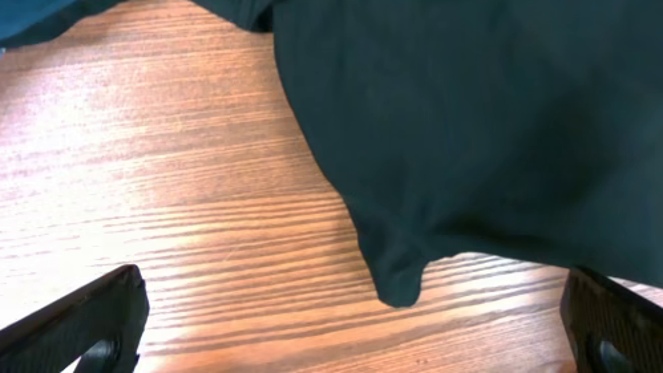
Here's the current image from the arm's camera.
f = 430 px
Sideways move to line up with the cloth at pixel (x=530, y=39), please.
Answer: 13.7 centimeters to the right
How much does the wrist need to advance for the fingertips to be even with the cloth at pixel (x=530, y=39)?
Answer: 26.9 centimeters
